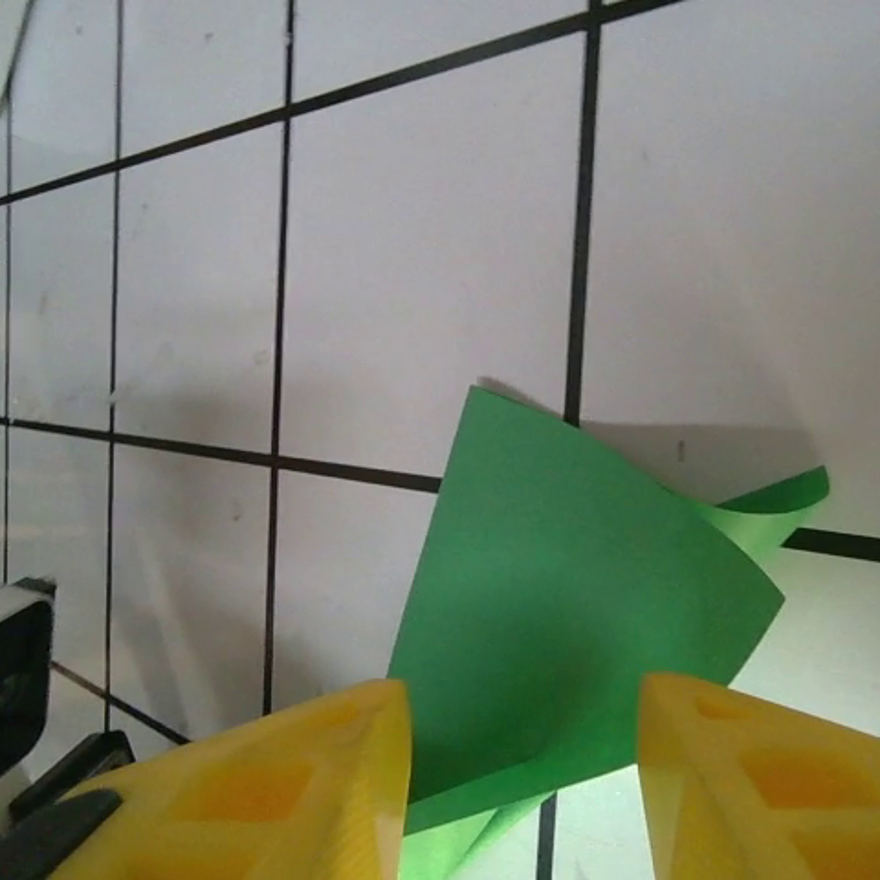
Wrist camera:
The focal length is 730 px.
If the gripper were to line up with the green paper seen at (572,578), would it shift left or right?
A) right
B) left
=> A
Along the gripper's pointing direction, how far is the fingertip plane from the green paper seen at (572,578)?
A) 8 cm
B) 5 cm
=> B
